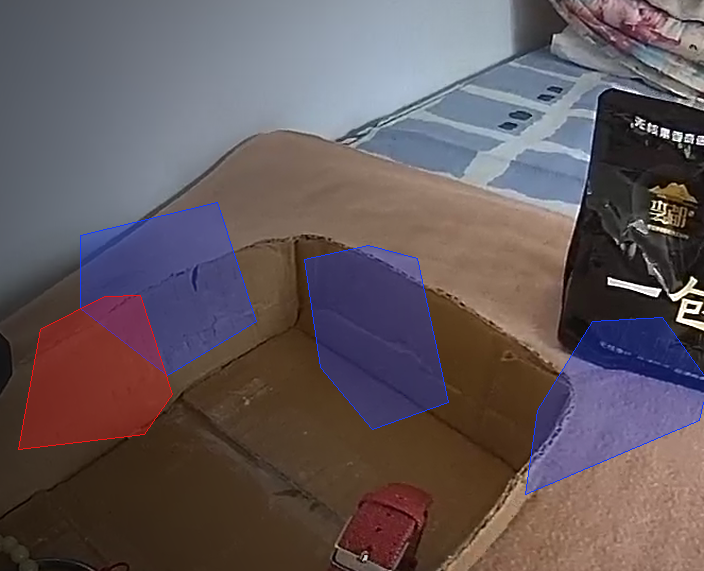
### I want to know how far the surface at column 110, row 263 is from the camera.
I'd say 421 millimetres.

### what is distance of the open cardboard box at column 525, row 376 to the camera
Looks like 263 millimetres.

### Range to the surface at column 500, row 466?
I'd estimate 284 millimetres.

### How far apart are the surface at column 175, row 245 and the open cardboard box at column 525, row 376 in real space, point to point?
272 millimetres or so.

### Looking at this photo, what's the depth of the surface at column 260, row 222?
Estimated at 473 millimetres.

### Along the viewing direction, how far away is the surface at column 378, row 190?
Around 508 millimetres.

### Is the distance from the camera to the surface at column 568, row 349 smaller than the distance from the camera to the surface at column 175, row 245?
Yes

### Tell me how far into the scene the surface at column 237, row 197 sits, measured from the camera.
493 millimetres.

